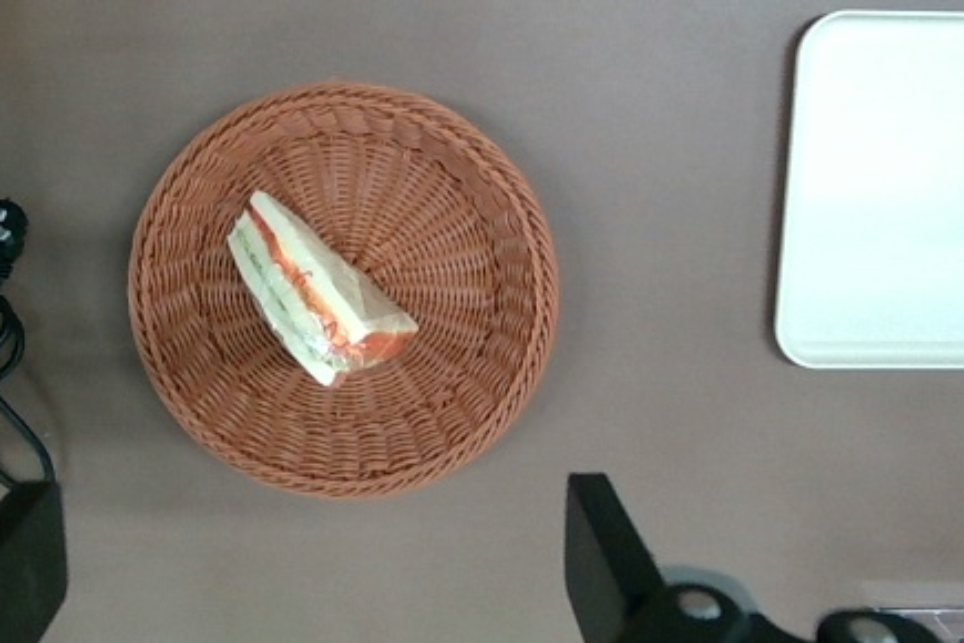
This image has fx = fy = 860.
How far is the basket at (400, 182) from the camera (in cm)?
58.9
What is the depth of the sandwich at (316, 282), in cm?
56.8
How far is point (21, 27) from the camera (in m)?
0.61
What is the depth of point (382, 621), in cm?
68.8
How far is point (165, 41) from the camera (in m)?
0.61
